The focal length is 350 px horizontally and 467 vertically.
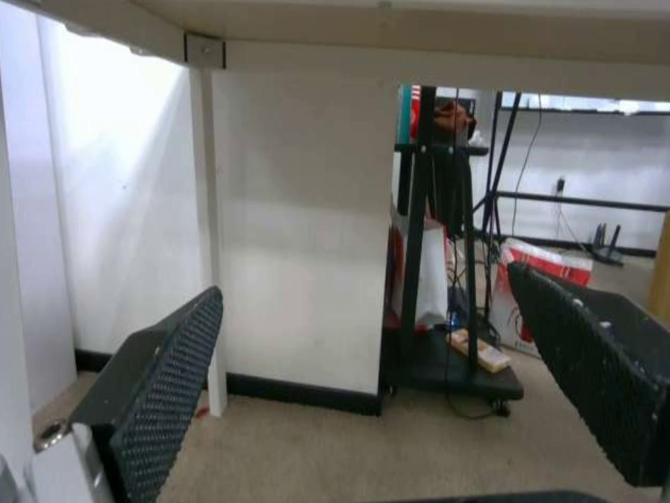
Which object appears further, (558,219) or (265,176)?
(558,219)

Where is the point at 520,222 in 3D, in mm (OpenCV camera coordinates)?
(1501, -176, 2790)

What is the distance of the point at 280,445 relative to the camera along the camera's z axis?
84.4 centimetres

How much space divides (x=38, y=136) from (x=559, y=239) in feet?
10.522

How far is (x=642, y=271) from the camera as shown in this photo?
244.8cm

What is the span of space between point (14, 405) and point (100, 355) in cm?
73.7

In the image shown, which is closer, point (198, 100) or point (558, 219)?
point (198, 100)

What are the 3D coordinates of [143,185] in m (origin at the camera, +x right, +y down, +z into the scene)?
(-0.501, -0.130, 0.899)

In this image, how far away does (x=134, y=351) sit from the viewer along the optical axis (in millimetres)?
82

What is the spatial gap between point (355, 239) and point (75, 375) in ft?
2.863

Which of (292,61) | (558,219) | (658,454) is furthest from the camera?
(558,219)

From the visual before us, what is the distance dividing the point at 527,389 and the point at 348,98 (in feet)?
2.968

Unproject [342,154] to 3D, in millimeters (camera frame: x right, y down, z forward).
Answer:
(19, -173, 835)

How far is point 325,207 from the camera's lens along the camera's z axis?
863mm

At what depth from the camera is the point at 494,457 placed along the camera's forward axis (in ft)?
2.833

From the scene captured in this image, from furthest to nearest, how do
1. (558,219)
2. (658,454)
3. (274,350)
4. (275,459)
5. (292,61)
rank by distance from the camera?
(558,219)
(274,350)
(275,459)
(292,61)
(658,454)

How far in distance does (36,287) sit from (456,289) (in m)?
1.471

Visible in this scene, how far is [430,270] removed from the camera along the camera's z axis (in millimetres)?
1098

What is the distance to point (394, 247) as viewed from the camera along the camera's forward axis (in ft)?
3.764

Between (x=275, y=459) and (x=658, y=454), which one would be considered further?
(x=275, y=459)

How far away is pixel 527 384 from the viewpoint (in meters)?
1.140

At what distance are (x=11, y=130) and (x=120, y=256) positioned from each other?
1.023 ft

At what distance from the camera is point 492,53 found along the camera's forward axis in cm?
61.0
